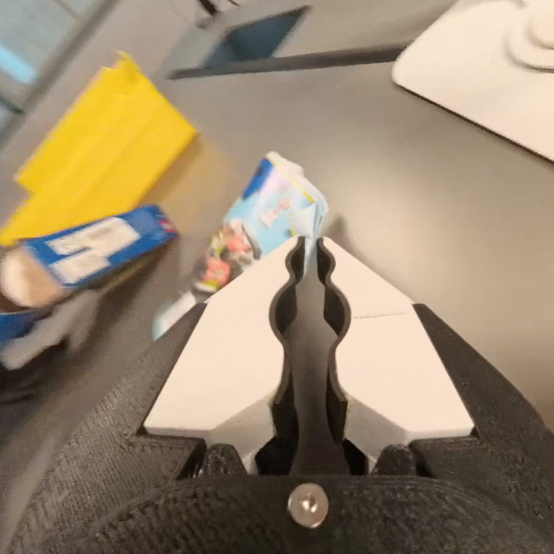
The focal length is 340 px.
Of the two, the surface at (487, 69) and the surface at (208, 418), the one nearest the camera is the surface at (208, 418).
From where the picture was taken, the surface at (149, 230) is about 0.34 metres away.
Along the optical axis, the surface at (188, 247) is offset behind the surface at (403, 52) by 0.09 metres.
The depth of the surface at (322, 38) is 0.38 metres.
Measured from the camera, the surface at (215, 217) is 0.36 metres away.
